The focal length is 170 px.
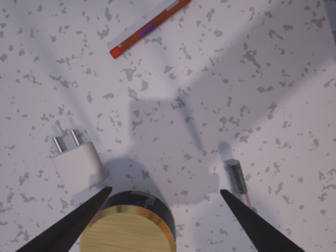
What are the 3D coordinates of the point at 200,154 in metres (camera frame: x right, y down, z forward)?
(0.033, 0.028, 0.168)

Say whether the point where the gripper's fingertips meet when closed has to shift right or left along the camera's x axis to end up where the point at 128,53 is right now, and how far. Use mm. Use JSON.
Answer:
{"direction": "left", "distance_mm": 36}

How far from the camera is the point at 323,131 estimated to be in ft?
0.531

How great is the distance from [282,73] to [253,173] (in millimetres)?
99

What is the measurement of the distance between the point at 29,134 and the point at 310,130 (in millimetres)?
278

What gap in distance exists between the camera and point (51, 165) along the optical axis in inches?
6.88

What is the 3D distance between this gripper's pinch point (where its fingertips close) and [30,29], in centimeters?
19.8

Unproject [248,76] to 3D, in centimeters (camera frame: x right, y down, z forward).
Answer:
(7.6, -4.7, 16.0)

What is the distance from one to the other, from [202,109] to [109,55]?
0.339ft

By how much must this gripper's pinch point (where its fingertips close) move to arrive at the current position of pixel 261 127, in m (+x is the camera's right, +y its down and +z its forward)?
(0.092, -0.053, 0.019)

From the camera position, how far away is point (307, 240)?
0.173 meters

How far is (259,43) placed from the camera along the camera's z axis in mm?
156

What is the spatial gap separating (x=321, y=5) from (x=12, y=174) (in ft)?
1.117

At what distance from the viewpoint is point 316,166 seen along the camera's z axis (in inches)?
6.51

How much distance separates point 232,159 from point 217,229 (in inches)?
2.98

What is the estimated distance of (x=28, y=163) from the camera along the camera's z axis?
17.6 centimetres

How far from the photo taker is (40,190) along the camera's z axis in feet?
0.584

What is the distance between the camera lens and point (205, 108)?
6.45 inches

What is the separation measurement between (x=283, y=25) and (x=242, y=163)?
0.133m

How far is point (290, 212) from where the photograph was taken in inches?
6.72

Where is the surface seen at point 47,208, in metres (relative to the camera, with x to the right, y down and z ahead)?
(-0.128, 0.088, 0.180)
